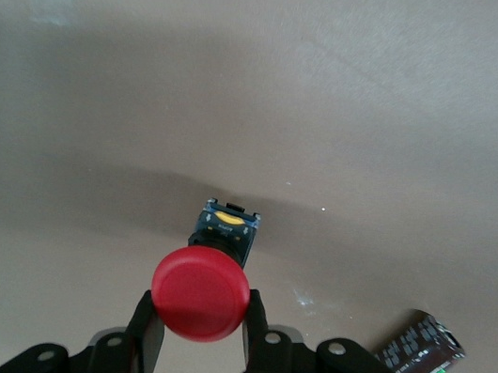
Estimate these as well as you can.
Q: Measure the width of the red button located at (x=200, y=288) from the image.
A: Around 38 mm across.
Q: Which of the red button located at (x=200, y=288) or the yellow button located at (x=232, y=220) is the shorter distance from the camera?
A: The red button.
